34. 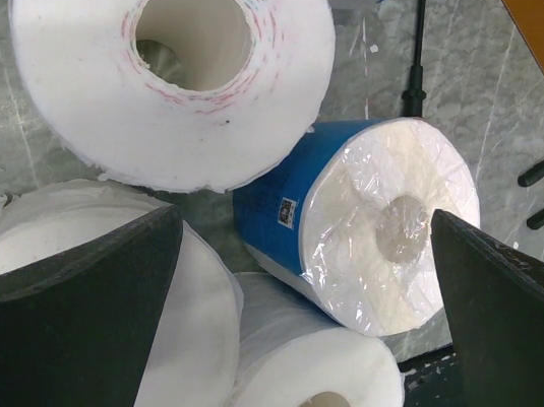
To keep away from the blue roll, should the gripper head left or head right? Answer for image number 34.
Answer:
Left
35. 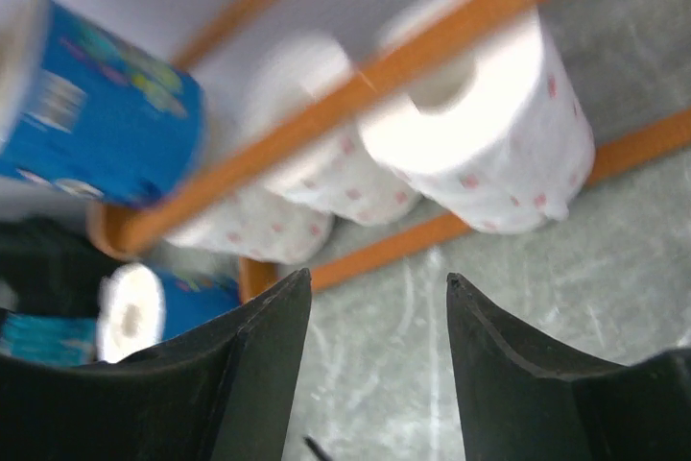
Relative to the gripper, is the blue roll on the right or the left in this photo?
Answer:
Left
